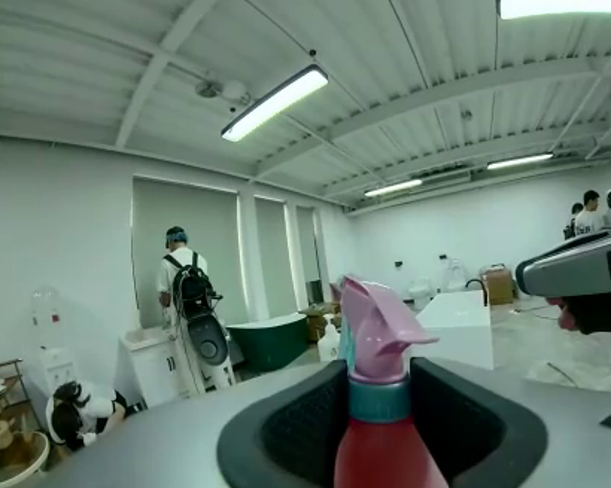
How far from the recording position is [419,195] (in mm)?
4272

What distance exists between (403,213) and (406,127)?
8.454 ft

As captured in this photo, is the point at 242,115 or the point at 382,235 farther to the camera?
the point at 382,235

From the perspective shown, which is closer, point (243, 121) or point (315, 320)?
point (243, 121)

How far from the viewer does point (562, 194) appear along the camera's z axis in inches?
101.54

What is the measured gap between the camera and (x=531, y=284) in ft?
0.359

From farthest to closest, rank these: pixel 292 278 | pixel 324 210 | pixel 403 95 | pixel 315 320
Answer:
pixel 324 210 → pixel 292 278 → pixel 315 320 → pixel 403 95

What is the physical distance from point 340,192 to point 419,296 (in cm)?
275.0

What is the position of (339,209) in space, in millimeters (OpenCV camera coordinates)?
(767, -834, 5254)

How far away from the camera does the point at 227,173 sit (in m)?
3.357

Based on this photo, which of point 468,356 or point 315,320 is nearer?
point 468,356

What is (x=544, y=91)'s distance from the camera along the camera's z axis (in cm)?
132.4

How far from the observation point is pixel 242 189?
3.539 metres

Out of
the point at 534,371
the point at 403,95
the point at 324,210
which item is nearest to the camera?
the point at 534,371

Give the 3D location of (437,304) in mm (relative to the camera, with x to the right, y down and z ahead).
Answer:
(1521, 723, 2269)

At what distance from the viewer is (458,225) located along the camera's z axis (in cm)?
402.1

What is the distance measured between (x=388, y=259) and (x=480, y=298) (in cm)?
296.9

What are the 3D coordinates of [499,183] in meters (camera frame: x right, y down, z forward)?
(3.910, -1.349, 3.439)

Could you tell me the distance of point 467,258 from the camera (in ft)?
12.810

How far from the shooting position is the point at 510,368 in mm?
1341

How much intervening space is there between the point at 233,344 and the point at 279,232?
2.012m

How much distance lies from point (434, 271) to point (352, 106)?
12.583 feet

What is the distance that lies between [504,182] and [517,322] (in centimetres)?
295.8
